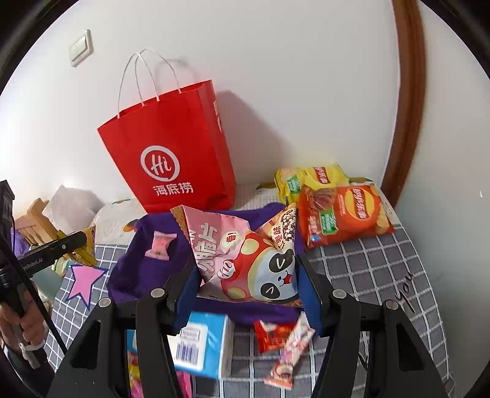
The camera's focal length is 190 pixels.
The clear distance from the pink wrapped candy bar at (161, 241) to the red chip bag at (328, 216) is 0.255 m.
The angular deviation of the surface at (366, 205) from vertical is 58 degrees.
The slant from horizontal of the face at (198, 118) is 89 degrees.
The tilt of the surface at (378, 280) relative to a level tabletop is 0 degrees.
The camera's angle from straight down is 50 degrees.
